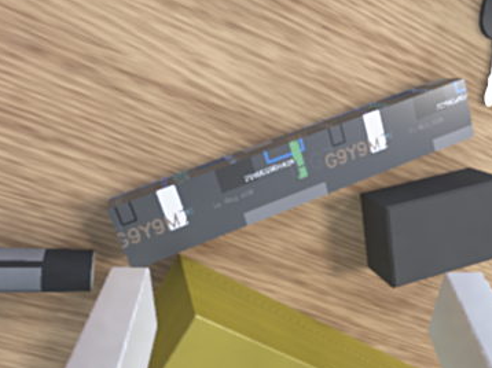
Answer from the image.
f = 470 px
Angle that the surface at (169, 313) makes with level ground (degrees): 90°
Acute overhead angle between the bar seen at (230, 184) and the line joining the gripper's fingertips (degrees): 18°
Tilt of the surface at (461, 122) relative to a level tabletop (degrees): 0°
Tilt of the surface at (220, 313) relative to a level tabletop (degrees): 90°
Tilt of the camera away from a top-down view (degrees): 19°
